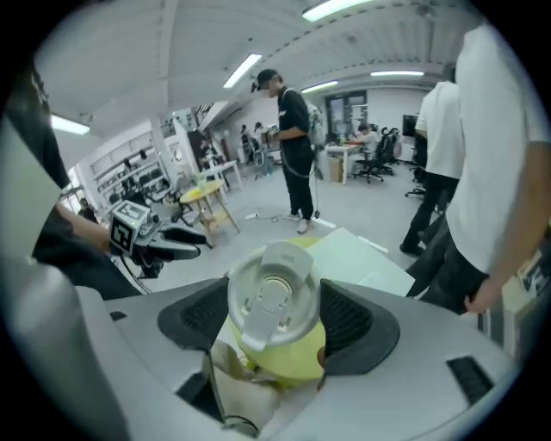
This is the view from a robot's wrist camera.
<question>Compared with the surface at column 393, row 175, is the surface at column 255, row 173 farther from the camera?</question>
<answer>Yes</answer>
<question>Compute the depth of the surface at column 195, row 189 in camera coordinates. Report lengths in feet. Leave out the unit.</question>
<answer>5.1</answer>
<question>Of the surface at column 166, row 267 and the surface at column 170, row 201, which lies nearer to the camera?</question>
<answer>surface at column 166, row 267</answer>
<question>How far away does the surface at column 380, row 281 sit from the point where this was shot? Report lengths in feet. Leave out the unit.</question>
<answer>1.0</answer>
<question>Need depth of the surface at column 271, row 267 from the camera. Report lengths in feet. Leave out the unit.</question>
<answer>0.3</answer>
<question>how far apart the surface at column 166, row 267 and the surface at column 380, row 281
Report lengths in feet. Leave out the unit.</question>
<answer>7.4</answer>
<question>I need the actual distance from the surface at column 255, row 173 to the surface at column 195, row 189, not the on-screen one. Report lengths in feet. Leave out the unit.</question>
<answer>9.9</answer>
